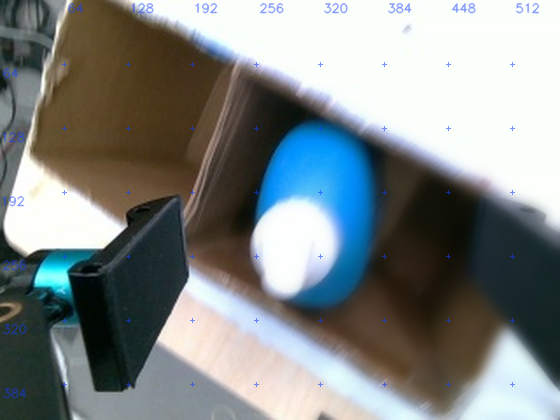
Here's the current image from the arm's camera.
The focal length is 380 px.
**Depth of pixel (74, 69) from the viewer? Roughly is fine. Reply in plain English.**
The image puts pixel (74, 69) at a depth of 230 mm.

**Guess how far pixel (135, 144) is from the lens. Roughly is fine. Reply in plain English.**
From the lens, pixel (135, 144) is about 307 mm away.

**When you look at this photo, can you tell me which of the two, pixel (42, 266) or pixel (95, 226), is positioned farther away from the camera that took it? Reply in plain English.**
In this photo, of pixel (42, 266) and pixel (95, 226), the more distant one is pixel (95, 226).

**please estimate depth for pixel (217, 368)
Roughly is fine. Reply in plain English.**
The z-distance from the camera to pixel (217, 368) is 395 mm.

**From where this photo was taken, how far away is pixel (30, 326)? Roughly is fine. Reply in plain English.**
In this image, the depth of pixel (30, 326) is roughly 62 mm.

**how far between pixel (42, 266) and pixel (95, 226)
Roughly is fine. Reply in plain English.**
From pixel (42, 266) to pixel (95, 226) it is 370 mm.

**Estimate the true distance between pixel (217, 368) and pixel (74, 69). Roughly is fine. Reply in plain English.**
distance from pixel (217, 368) to pixel (74, 69) is roughly 303 mm

